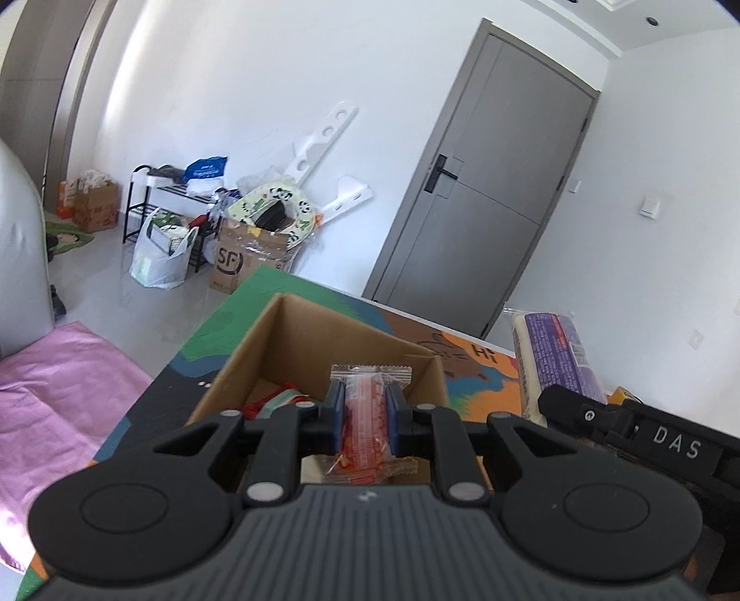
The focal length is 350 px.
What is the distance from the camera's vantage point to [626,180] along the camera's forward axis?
1201mm

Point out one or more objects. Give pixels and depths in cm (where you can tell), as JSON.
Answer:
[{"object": "open cardboard box", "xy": [278, 352], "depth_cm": 31.3}, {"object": "grey door", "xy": [486, 208], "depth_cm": 186.8}, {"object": "pink cloth", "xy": [56, 393]}, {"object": "small red snack packet", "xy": [368, 416], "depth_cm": 12.5}]

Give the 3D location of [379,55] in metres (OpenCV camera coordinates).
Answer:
(0.066, -1.386, 1.514)

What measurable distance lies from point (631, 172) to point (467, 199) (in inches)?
37.46

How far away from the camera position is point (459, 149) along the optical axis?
68.03 inches

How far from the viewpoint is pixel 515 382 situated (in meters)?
0.551

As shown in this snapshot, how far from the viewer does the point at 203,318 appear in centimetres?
153.5

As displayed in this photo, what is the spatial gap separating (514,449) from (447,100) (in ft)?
6.501

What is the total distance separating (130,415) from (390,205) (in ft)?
5.952

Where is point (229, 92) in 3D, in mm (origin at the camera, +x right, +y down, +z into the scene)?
(-796, -1258, 1597)

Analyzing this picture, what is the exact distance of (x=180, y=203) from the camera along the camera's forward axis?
1.776 meters

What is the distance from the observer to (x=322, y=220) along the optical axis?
5.742 feet

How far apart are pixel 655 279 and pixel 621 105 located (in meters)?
1.114

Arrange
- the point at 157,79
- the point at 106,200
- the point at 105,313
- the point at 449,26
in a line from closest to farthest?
the point at 105,313, the point at 449,26, the point at 157,79, the point at 106,200

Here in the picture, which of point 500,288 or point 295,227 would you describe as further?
point 500,288

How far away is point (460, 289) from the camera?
6.846ft

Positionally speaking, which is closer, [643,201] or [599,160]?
[643,201]

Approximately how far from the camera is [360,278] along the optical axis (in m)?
2.066
